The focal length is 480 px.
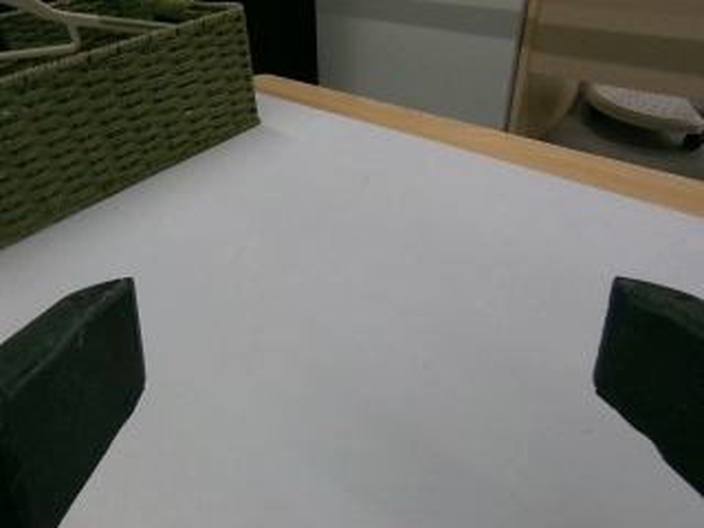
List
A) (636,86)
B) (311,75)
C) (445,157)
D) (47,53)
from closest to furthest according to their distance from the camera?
1. (445,157)
2. (47,53)
3. (636,86)
4. (311,75)

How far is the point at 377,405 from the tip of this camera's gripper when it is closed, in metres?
0.153

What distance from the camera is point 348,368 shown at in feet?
0.882

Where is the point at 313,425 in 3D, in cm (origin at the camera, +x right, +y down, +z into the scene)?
(-2.0, 8.3, 24.2)

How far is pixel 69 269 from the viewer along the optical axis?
34.7 centimetres

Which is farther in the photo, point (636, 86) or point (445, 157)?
point (636, 86)

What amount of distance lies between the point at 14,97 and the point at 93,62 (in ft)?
0.218

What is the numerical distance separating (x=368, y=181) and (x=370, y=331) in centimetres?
17.4

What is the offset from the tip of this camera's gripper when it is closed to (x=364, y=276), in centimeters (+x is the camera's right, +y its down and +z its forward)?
(0.6, 0.0, 21.5)

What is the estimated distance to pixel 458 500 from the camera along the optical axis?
213mm

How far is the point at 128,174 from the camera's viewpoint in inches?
16.95

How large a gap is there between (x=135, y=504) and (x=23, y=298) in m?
0.195

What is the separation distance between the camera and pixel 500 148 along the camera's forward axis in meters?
0.494

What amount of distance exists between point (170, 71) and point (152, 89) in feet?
0.078

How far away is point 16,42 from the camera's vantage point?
524mm

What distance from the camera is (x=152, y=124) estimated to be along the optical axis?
430mm

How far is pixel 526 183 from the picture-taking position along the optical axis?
40.7 cm

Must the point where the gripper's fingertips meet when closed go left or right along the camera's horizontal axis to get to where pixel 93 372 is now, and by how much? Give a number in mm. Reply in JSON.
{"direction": "left", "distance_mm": 43}

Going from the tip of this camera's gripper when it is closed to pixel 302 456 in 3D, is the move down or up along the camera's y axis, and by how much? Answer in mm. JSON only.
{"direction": "down", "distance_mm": 85}

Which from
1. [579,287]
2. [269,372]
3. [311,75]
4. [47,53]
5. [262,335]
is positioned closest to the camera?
[269,372]

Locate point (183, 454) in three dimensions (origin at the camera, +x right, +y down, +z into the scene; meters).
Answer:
(-0.084, 0.095, 0.231)

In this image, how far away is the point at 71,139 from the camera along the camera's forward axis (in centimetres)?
38.1

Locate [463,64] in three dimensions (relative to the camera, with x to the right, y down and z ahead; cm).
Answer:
(33.6, -60.5, 147.1)

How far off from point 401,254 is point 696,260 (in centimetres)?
19.2

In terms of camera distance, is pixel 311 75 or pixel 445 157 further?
pixel 311 75

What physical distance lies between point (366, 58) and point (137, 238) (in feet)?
4.780

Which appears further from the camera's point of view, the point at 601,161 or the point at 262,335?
the point at 601,161
